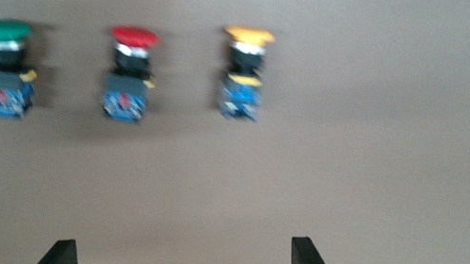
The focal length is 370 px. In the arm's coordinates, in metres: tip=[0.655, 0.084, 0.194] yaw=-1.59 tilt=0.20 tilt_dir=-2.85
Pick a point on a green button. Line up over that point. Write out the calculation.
Green button: pixel (0, 30)
Spot straight below the gripper: (182, 113)
Gap right in the picture ≈ -0.141 m
Gap up in the picture ≈ 0.083 m
Picture right, in the arm's axes = (cos(yaw), sin(yaw)) = (cos(-1.59), sin(-1.59)) = (-0.019, -1.000)
Picture up, in the arm's axes = (-sin(yaw), cos(yaw)) = (1.000, -0.019)
Move = gap right · picture right + gap up · picture up = -0.141 · (-0.019, -1.000) + 0.083 · (1.000, -0.019) = (0.086, 0.139) m
Target = tip + move = (0.655, 0.084) + (0.086, 0.139) = (0.741, 0.223) m
Length of the move = √(0.086² + 0.139²) = 0.163 m
Lined up already (within 0.02 m)? 0.163 ≥ 0.02, so no
